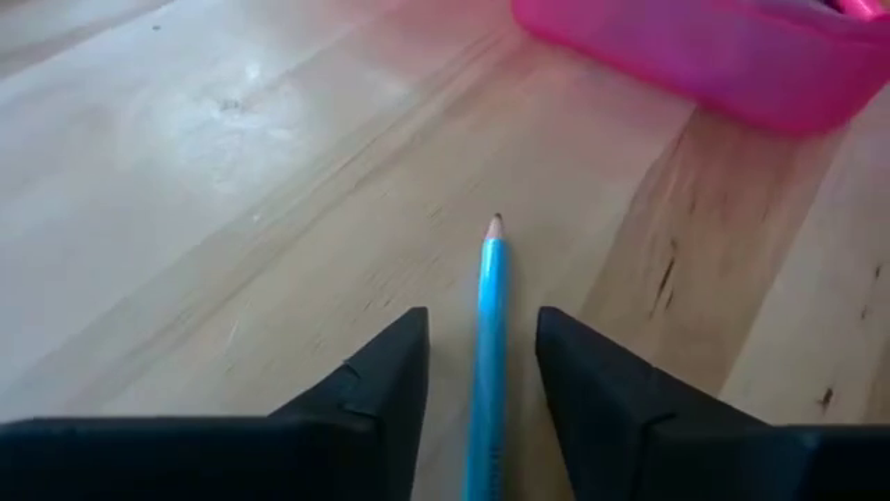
- If the camera pans right, does the box at pixel (723, 56) leave the frame earlier or later than whatever is at the centre right now?
= later
- Would shoving the box at pixel (723, 56) rightward bring it closer to the middle of the picture?
= no
